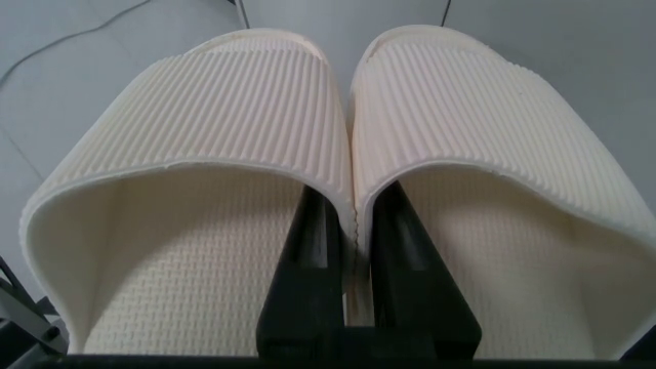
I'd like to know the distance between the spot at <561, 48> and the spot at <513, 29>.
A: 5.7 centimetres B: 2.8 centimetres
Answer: A
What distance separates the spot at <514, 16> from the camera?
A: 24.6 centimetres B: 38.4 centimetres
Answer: B
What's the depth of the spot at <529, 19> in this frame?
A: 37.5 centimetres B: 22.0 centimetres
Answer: A
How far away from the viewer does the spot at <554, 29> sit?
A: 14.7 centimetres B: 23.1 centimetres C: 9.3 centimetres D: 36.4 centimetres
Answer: D
